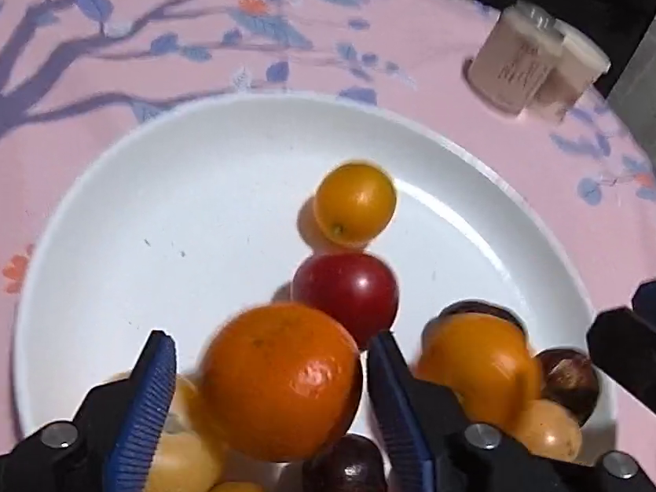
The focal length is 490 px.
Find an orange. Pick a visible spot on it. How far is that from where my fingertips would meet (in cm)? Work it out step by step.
Where the fingertips would meet: at (268, 351), depth ≈ 13.1 cm
Orange: at (280, 378), depth ≈ 10.7 cm
Ahead = object depth - fingertip depth = 10.7 - 13.1 = -2.4 cm
Right of the fingertips ≈ 0.3 cm
Down from the fingertips ≈ 0.0 cm
Distance = √(ahead² + right² + down²) = √((-2.4)² + 0.3² + 0.0²) = 2.4 cm
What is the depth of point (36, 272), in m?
0.14
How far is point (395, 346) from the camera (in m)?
0.11
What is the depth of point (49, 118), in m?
0.23
